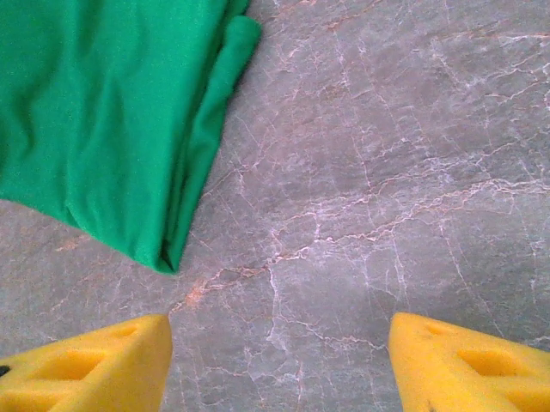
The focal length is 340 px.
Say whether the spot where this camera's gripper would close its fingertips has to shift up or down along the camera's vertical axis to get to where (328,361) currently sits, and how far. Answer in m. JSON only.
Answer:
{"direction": "down", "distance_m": 0.043}

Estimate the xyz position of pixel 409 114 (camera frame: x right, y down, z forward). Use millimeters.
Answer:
(64, -43, 164)

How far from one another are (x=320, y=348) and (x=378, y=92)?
5.30 inches

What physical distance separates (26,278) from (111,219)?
0.174 m

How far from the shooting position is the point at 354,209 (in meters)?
0.171

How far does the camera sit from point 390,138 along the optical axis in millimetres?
167

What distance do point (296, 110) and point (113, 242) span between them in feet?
0.539

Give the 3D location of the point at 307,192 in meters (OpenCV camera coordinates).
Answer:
(0.016, -0.006, 0.187)

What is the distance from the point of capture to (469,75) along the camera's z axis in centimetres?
15.2

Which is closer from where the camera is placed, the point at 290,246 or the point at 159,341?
the point at 159,341

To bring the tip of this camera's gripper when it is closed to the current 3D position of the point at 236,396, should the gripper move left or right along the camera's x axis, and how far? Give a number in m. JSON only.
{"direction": "left", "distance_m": 0.024}

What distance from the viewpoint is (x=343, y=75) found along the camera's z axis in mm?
186

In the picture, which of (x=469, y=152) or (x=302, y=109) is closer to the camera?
(x=469, y=152)

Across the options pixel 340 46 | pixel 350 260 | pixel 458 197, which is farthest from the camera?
pixel 340 46

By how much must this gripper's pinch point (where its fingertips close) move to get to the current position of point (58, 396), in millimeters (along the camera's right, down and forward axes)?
(-38, -2, -37)

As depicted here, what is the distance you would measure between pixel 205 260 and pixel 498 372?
17.4cm

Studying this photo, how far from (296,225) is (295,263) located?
21 millimetres

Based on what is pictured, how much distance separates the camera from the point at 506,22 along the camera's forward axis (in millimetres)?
148

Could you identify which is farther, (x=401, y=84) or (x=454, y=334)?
(x=401, y=84)

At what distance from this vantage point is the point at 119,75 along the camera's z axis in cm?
26.5

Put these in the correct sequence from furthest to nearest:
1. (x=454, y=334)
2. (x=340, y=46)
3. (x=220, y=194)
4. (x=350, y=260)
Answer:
(x=220, y=194), (x=340, y=46), (x=350, y=260), (x=454, y=334)

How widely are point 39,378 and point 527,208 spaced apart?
0.538ft

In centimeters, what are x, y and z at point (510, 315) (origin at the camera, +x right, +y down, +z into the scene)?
(9.1, 4.4, 13.1)

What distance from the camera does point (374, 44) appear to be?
0.179 meters

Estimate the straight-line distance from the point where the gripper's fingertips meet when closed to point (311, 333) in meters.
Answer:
0.087

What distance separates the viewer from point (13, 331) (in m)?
0.337

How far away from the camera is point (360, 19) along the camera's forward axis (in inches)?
7.32
